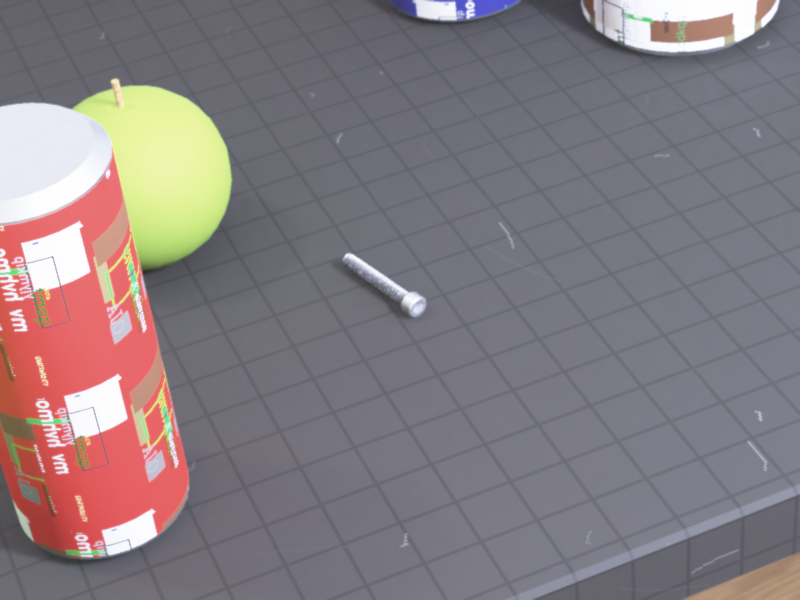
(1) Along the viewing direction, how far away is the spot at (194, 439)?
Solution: Approximately 60.6 cm
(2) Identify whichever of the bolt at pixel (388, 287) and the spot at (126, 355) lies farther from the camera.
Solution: The bolt at pixel (388, 287)
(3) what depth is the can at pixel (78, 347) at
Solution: Approximately 51.4 cm
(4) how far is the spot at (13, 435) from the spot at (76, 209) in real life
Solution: Approximately 8.1 cm
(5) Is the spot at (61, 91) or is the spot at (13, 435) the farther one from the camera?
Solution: The spot at (61, 91)
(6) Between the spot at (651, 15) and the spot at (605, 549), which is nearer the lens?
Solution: The spot at (605, 549)
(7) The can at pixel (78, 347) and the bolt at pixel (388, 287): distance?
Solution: Approximately 15.8 cm
